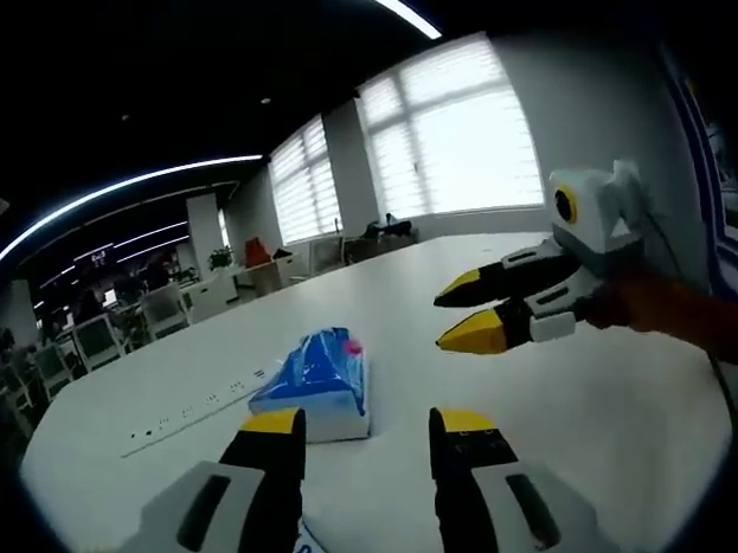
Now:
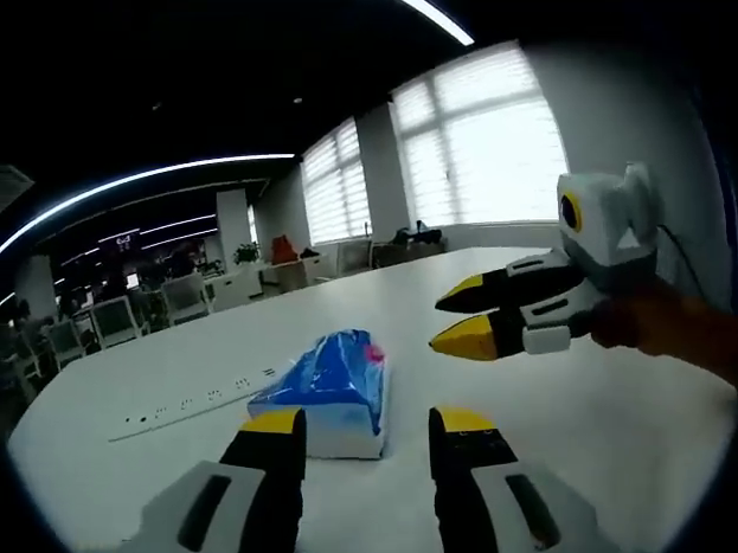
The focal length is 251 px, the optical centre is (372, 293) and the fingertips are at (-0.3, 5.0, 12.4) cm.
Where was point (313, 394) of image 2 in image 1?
[305, 386]
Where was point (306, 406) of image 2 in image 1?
[301, 399]
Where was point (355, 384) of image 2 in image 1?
[340, 375]
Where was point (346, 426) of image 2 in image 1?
[335, 411]
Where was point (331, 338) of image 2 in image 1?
[314, 336]
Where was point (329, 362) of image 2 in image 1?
[316, 358]
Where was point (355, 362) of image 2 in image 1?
[338, 356]
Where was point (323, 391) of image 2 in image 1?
[313, 382]
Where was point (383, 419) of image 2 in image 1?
[366, 403]
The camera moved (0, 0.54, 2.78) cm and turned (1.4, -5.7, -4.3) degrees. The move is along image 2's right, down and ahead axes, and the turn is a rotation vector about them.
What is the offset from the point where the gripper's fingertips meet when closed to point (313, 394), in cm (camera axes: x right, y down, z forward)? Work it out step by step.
In image 1: (305, 386)
Lens distortion: too large to triangulate
Depth by eye ≈ 16.9 cm
Right of the camera ≈ -4.3 cm
Down from the camera ≈ 7.4 cm
Offset = (right, down, depth) − fingertips = (-4.3, 7.4, 16.9) − (-0.3, 5.0, 12.4) = (-4.0, 2.4, 4.5) cm
Between the fingers? no
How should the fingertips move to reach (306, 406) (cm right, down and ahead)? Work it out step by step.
In image 1: (301, 399)
Lens distortion: too large to triangulate
Depth by eye ≈ 16.4 cm
Right of the camera ≈ -4.8 cm
Down from the camera ≈ 8.2 cm
Offset = (right, down, depth) − fingertips = (-4.8, 8.2, 16.4) − (-0.3, 5.0, 12.4) = (-4.5, 3.2, 4.0) cm
Between the fingers? no
